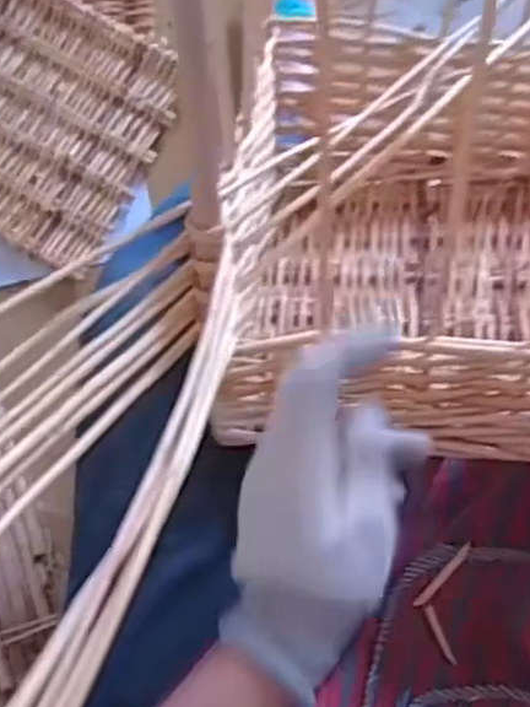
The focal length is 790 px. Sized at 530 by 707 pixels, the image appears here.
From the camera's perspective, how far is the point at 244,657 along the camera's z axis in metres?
0.348

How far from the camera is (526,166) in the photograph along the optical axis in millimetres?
642

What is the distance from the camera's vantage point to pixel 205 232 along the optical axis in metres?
0.400

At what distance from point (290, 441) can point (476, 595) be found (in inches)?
9.07

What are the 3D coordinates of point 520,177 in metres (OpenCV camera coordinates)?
(0.189, -0.121, 0.646)

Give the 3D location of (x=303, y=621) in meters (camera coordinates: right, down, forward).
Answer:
(0.018, 0.123, 0.346)

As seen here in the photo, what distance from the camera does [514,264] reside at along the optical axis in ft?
1.942

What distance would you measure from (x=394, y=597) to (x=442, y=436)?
0.374 feet

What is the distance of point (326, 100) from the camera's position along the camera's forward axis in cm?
62.7

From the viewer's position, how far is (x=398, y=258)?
60.3cm

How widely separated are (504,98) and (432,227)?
0.097 m

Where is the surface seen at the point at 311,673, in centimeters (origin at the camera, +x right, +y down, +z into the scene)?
(2.2, 14.7, 34.2)

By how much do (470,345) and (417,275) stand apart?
16.5 cm

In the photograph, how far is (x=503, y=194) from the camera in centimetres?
64.8

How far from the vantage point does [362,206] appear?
0.649m

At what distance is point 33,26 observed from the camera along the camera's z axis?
913 mm

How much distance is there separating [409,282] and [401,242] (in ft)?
0.146
